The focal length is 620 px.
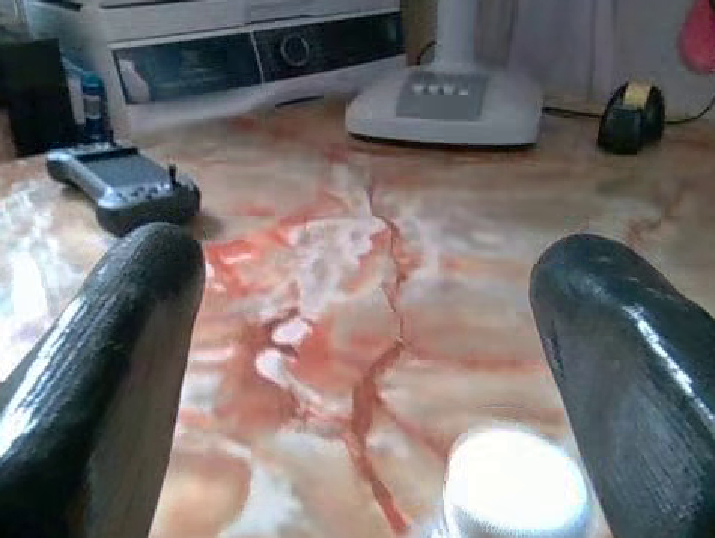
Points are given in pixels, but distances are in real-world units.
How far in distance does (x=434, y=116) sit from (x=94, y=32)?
1.606 feet

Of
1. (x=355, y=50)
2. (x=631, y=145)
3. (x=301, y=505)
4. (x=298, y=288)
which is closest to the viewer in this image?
(x=301, y=505)

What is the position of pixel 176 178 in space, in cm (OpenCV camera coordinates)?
(-16.4, -8.2, 54.5)

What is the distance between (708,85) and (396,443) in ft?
2.452

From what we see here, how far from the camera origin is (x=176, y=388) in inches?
3.65

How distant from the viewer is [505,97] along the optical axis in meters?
0.714

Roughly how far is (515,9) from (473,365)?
0.779m

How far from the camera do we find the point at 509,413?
33.7 centimetres

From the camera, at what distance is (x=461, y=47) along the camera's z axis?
77.7cm

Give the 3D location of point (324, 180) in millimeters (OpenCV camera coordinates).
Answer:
(-35, -91, 626)

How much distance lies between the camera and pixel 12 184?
0.633m

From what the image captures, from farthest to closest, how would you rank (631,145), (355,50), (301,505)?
(355,50)
(631,145)
(301,505)

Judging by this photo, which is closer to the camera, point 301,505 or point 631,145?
point 301,505

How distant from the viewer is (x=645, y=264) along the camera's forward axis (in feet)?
0.297

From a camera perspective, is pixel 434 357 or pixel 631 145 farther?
pixel 631 145

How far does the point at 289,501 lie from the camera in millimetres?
288

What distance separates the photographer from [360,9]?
39.52 inches

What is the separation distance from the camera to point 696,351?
0.069 metres

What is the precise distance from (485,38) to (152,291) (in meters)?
1.032

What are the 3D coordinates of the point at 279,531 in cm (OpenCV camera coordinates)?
(-3.5, 11.5, 27.4)

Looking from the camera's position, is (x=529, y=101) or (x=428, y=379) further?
(x=529, y=101)

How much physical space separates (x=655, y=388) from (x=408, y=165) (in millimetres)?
607

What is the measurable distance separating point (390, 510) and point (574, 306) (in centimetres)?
22.0
